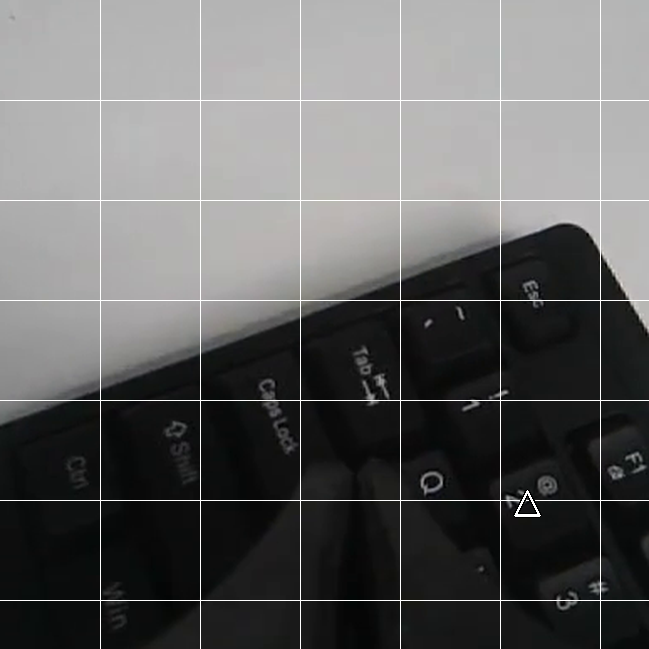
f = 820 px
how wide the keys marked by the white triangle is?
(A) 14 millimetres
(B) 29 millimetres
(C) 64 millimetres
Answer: A
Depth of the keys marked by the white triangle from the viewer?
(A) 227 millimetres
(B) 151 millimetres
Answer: B
